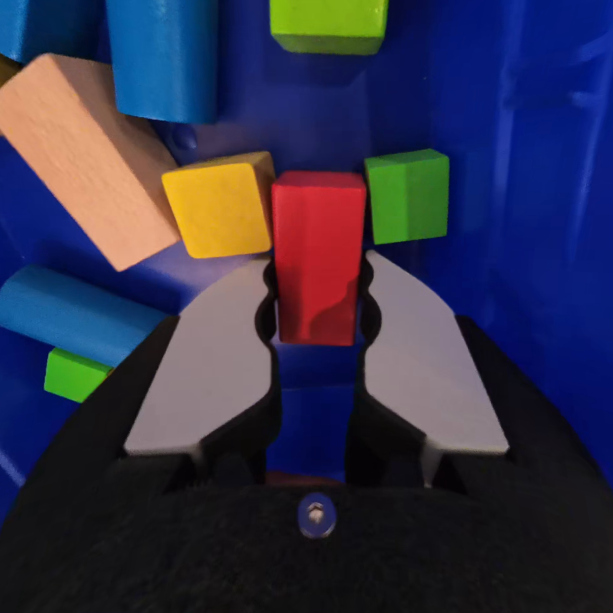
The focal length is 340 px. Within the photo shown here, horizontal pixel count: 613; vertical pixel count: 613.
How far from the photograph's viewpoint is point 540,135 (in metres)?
0.062

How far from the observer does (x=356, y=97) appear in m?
0.113

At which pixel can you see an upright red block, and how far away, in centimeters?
(317, 253), 11.2 centimeters

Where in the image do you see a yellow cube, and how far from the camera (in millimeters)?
[220,205], 106 millimeters

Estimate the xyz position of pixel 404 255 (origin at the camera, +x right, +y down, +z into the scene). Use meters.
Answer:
(0.043, -0.023, 0.141)

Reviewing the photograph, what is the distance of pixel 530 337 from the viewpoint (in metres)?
0.078

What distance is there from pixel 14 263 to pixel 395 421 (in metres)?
0.178

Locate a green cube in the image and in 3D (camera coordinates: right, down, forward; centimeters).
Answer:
(409, 196), at (3.4, -3.6, 10.5)

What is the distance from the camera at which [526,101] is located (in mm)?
63

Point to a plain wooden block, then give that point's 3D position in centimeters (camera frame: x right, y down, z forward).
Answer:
(81,158), at (-6.8, -4.7, 10.4)

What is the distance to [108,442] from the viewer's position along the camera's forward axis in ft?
0.218

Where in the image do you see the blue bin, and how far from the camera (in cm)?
[571, 183], 5.7 cm

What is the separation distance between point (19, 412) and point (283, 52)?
0.185 m

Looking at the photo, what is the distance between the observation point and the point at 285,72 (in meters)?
0.112

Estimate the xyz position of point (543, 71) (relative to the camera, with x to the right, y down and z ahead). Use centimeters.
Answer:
(4.5, -4.4, 5.7)

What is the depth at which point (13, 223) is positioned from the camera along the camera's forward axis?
15.1cm

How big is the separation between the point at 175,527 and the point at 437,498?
38 millimetres

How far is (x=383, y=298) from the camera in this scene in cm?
9.8

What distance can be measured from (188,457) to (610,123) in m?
0.089
